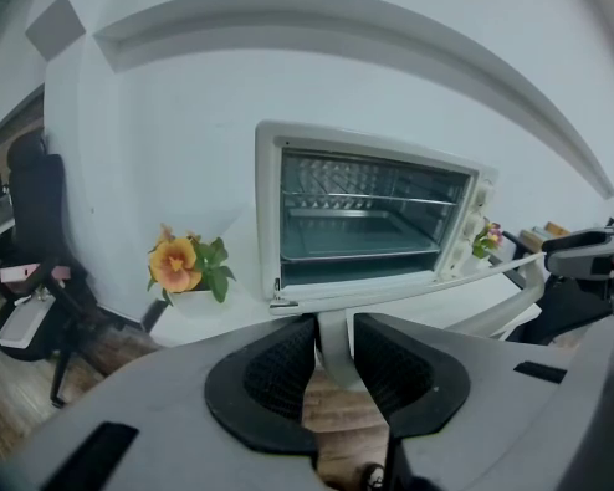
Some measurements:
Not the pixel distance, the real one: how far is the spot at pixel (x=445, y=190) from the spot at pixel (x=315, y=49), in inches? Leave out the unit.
24.9
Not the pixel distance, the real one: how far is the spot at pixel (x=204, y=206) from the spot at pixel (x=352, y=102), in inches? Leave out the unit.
27.8
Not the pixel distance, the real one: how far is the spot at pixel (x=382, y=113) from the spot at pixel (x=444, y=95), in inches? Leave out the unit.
11.7
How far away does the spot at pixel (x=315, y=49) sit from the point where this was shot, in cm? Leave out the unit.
43.8
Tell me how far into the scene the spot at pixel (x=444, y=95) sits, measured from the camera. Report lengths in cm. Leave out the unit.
48.2
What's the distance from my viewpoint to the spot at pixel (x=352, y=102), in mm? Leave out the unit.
533
